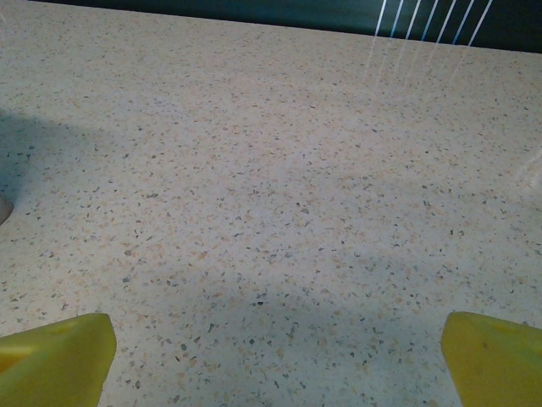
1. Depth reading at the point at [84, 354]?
Around 0.081 meters.
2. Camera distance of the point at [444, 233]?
Around 0.211 meters.
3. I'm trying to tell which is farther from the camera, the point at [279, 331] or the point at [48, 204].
The point at [48, 204].
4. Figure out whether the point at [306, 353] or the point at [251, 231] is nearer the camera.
The point at [306, 353].
